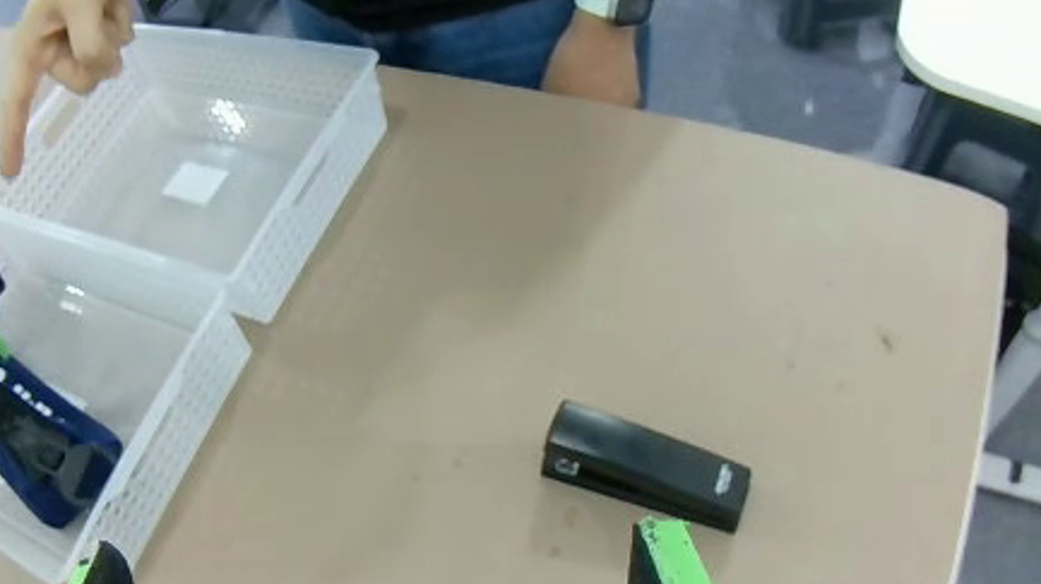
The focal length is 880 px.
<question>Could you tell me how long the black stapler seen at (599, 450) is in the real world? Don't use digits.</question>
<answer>eleven centimetres</answer>
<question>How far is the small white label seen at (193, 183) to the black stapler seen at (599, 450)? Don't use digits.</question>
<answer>forty-one centimetres</answer>
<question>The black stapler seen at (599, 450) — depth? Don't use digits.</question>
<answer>forty-six centimetres</answer>
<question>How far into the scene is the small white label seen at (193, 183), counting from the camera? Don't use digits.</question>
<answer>sixty-eight centimetres</answer>
